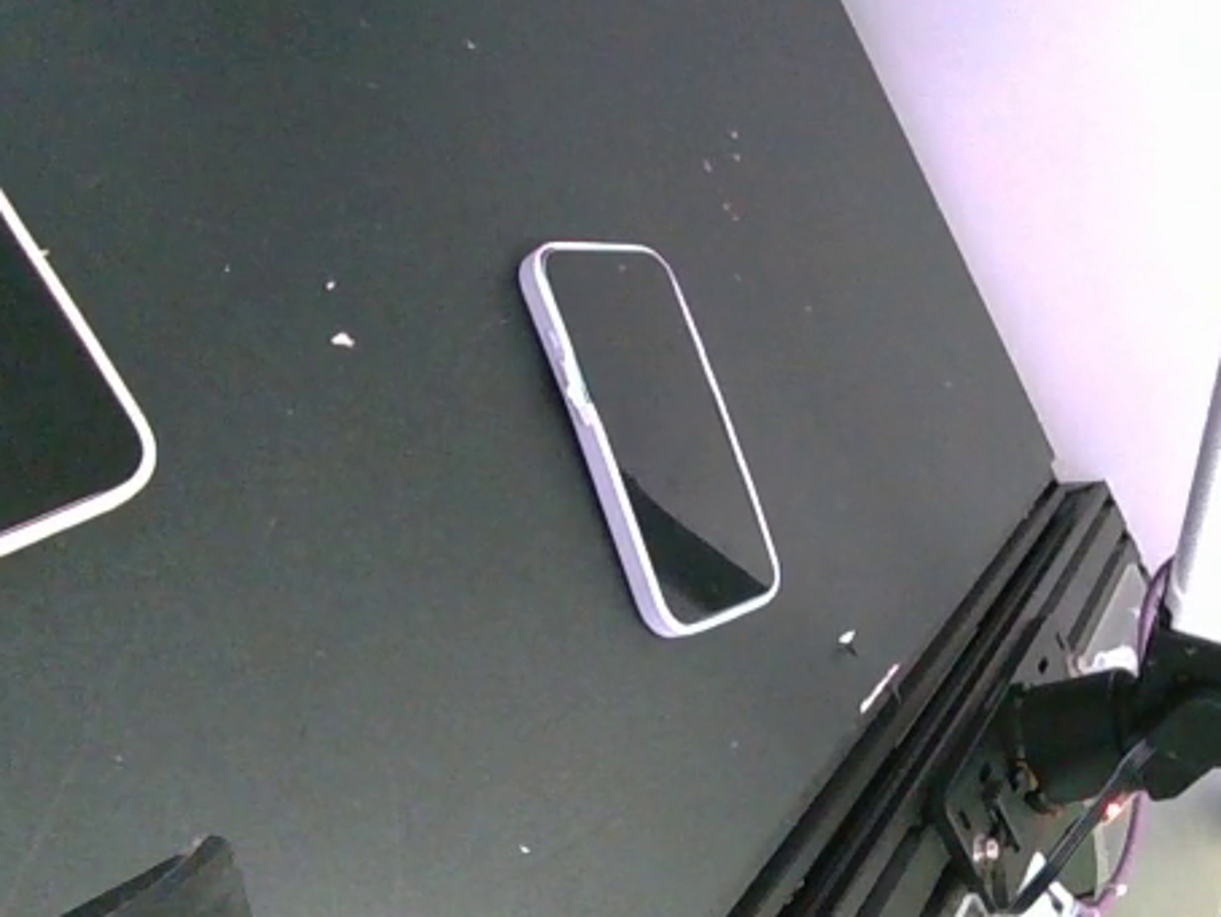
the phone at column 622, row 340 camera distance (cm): 39.8
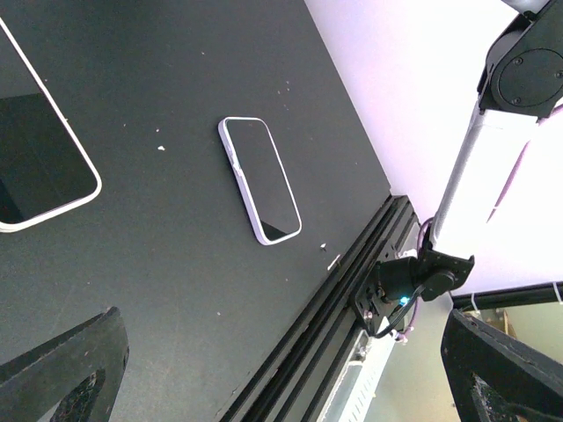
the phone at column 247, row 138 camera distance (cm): 40.2
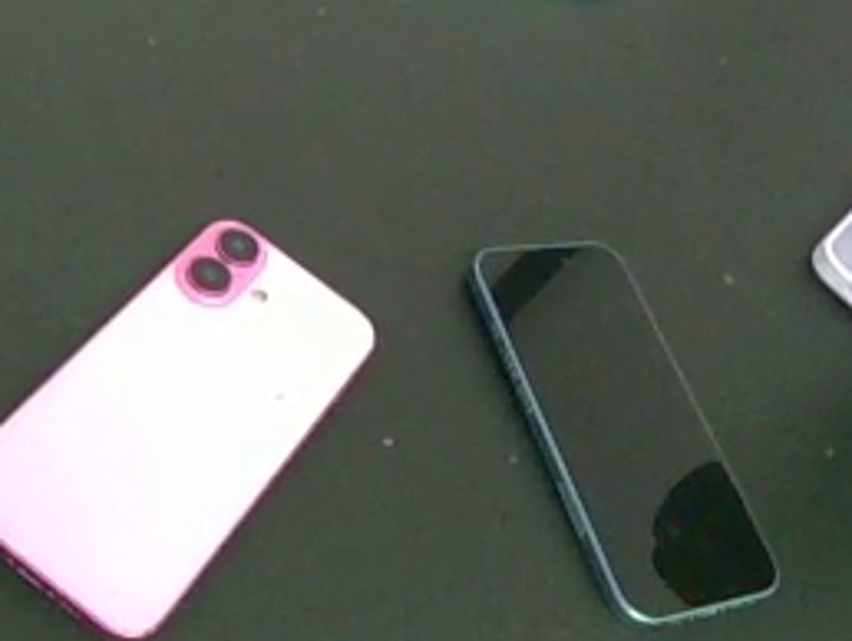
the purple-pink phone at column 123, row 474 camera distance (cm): 36.8
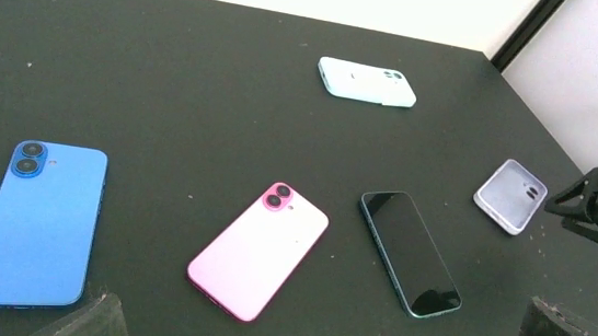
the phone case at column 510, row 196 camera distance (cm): 61.1
